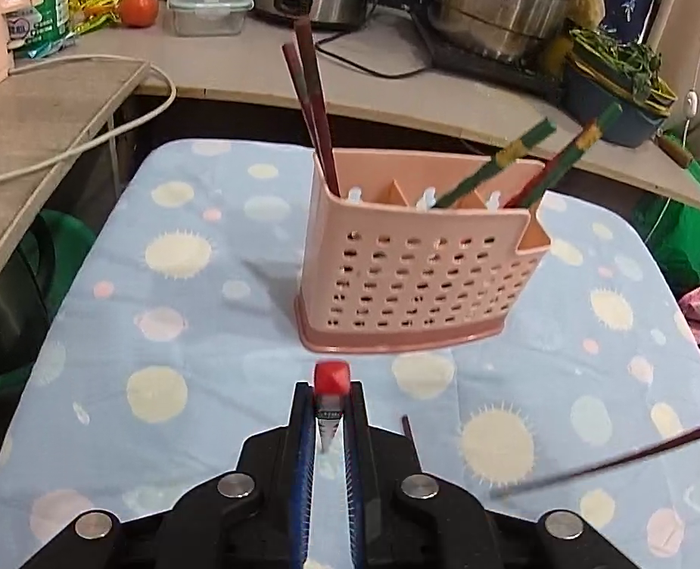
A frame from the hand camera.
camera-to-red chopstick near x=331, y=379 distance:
0.12 metres
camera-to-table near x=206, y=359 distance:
0.34 metres
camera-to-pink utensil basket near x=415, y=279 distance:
0.32 metres
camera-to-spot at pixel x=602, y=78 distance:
0.68 metres
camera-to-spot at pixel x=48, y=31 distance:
0.55 metres
